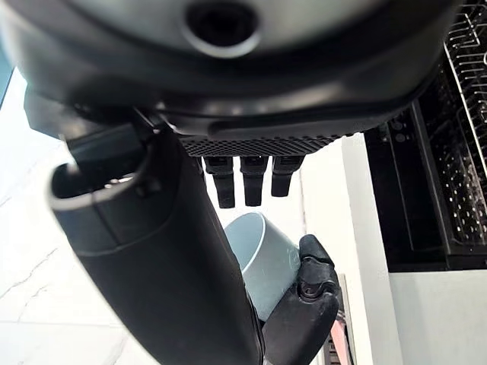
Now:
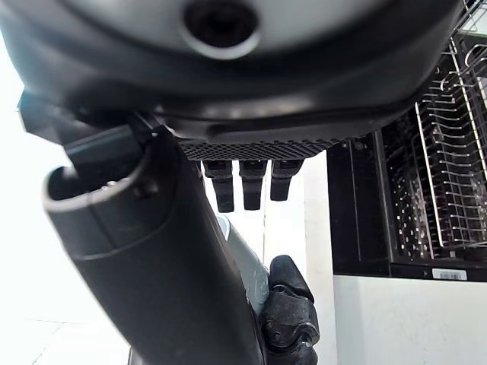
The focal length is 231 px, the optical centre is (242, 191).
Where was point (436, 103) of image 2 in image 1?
[482, 79]
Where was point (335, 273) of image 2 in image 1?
[390, 271]
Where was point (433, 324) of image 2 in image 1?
out of view
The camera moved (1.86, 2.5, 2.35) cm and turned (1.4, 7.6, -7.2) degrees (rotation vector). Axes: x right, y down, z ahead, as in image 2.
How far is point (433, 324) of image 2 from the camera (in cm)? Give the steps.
Match in image 1: out of view, so can't triangulate
Depth ≈ 34.5 cm
